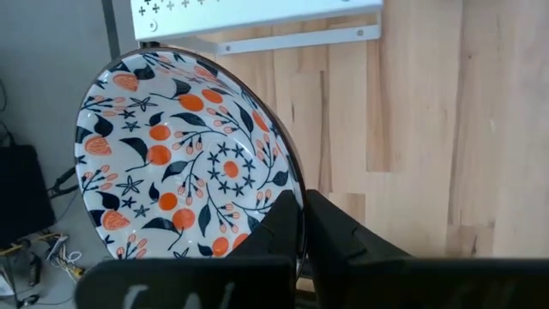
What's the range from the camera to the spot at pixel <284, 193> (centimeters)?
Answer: The distance between the lens and the spot at pixel <284, 193> is 10.3 cm.
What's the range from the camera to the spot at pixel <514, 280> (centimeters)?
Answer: The distance between the lens and the spot at pixel <514, 280> is 3.6 cm.
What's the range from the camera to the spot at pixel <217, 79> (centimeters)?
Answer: The distance between the lens and the spot at pixel <217, 79> is 11.5 cm.
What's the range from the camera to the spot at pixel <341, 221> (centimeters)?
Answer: The distance between the lens and the spot at pixel <341, 221> is 7.8 cm.
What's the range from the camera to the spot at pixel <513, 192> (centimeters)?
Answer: The distance between the lens and the spot at pixel <513, 192> is 29.6 cm.
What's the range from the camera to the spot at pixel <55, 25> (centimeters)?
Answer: The distance between the lens and the spot at pixel <55, 25> is 159.9 cm.
